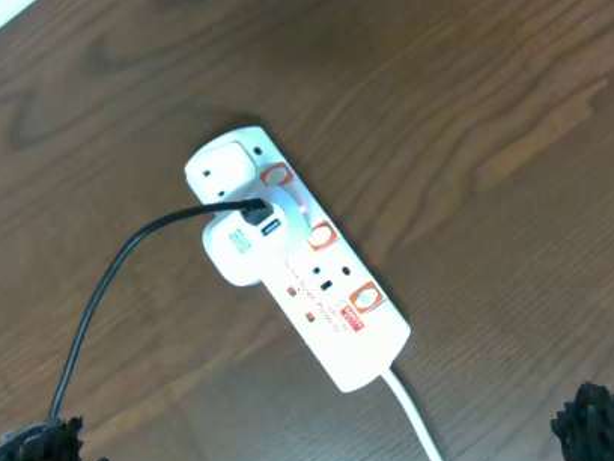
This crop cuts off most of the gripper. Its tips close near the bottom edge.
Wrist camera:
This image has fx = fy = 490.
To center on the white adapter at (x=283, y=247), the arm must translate left.
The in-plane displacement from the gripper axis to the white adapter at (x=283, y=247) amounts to 2 cm left and 5 cm down.
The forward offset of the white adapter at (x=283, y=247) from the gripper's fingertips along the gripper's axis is 23 cm.
